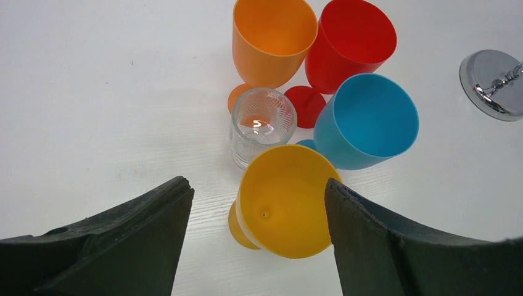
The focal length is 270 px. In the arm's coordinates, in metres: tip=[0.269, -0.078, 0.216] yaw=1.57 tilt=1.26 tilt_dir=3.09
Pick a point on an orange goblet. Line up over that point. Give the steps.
Orange goblet: pixel (275, 24)
Spot straight below the gripper: (235, 220)
Gap right in the picture ≈ 0.027 m
Gap up in the picture ≈ 0.200 m
Picture right, in the arm's axes = (cos(yaw), sin(yaw)) = (cos(1.57), sin(1.57)) = (0.001, 1.000)
Picture up, in the arm's axes = (-sin(yaw), cos(yaw)) = (-1.000, 0.001)
Move = gap right × picture right + gap up × picture up = 0.027 × (0.001, 1.000) + 0.200 × (-1.000, 0.001) = (-0.200, 0.027) m
New position = tip + move = (0.269, -0.078) + (-0.200, 0.027) = (0.069, -0.051) m
Length of the move = √((-0.200)² + 0.027²) = 0.202 m
Already lined up (within 0.02 m)? 0.202 ≥ 0.02, so no
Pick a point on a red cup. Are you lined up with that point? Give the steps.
Red cup: pixel (354, 43)
Spot straight below the gripper: (235, 220)
Gap right in the picture ≈ 0.119 m
Gap up in the picture ≈ 0.185 m
Picture right, in the arm's axes = (cos(yaw), sin(yaw)) = (cos(1.57), sin(1.57)) = (0.001, 1.000)
Picture up, in the arm's axes = (-sin(yaw), cos(yaw)) = (-1.000, 0.001)
Move = gap right × picture right + gap up × picture up = 0.119 × (0.001, 1.000) + 0.185 × (-1.000, 0.001) = (-0.185, 0.119) m
New position = tip + move = (0.269, -0.078) + (-0.185, 0.119) = (0.084, 0.041) m
Length of the move = √((-0.185)² + 0.119²) = 0.220 m
Lined up (within 0.02 m)? 0.220 ≥ 0.02, so no
